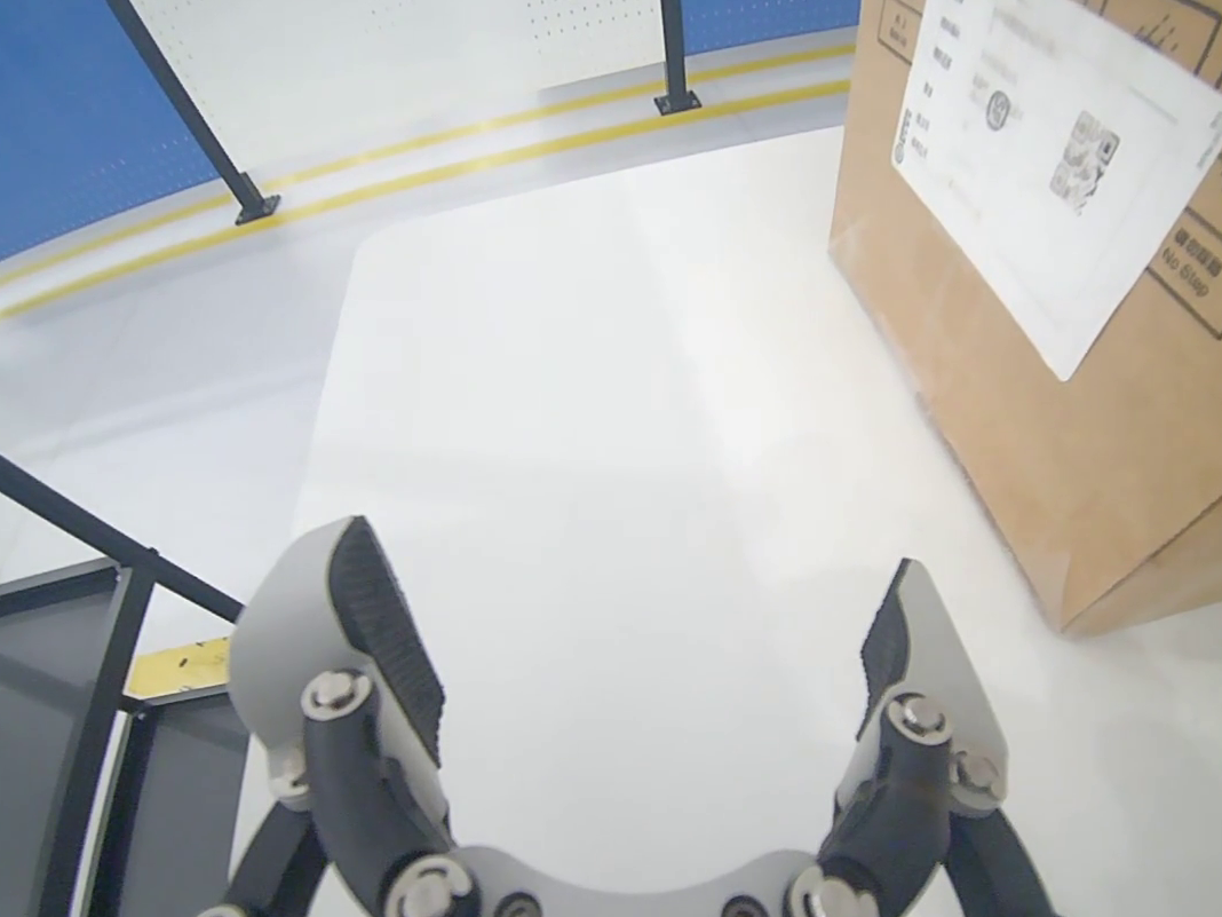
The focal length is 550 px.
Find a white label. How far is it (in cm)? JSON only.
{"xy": [1058, 145], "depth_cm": 12.8}
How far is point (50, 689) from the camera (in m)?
0.479
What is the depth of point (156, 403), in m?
1.430
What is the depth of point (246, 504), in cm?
117.7
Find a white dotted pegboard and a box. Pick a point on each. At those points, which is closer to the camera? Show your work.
White dotted pegboard: pixel (307, 45), depth ≈ 175.2 cm
Box: pixel (1181, 473), depth ≈ 11.9 cm
Compare the depths: 11.9 < 175.2
Closer: box
